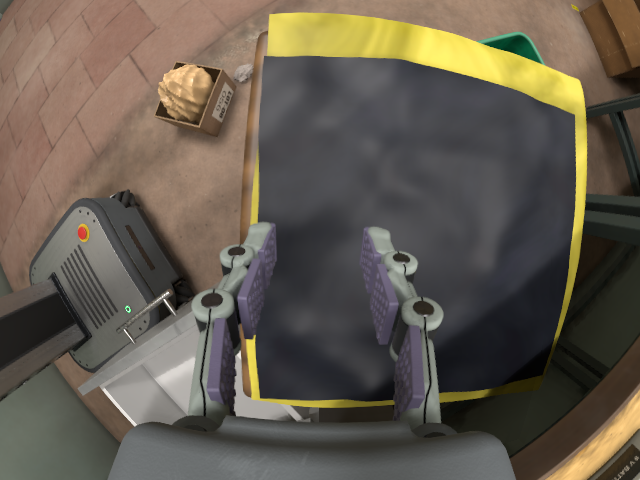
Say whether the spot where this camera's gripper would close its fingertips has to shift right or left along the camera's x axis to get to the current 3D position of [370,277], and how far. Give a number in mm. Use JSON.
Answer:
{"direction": "right", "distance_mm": 24}

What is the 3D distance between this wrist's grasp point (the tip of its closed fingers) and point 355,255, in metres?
0.104

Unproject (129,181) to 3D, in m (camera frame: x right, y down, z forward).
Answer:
(-0.622, -0.191, 0.810)

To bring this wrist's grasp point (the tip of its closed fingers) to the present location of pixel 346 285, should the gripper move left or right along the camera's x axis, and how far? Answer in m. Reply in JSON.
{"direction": "right", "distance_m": 0.023}

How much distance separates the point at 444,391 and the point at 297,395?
15.3cm

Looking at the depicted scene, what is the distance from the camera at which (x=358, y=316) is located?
24.8cm

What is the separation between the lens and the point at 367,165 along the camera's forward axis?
22.5 cm

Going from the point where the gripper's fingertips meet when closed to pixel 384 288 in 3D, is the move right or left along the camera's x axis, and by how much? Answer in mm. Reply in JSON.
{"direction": "right", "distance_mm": 25}

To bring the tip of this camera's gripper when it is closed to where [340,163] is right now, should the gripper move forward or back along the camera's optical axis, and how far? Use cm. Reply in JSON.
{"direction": "forward", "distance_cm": 8.8}

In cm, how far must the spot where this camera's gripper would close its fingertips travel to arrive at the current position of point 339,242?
10.0

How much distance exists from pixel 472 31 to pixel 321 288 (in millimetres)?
1037

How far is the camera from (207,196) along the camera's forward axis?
821mm

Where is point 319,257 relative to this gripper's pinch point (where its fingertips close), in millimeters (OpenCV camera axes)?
(0, 4, 100)

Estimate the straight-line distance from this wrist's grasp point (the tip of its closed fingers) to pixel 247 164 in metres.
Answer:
0.132

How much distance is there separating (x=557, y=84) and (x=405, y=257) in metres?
0.295

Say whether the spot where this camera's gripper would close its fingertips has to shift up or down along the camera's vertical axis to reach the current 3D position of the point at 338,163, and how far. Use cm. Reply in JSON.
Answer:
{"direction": "up", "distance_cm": 7.1}

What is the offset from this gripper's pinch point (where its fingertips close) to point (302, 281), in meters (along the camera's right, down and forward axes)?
(-0.014, 0.024, 0.102)

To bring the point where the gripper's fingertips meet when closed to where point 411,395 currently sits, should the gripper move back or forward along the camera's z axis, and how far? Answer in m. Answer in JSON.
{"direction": "back", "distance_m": 0.073}

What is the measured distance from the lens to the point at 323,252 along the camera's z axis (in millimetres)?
239

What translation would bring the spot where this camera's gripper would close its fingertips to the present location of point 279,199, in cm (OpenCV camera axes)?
(-3.2, -4.3, 9.2)
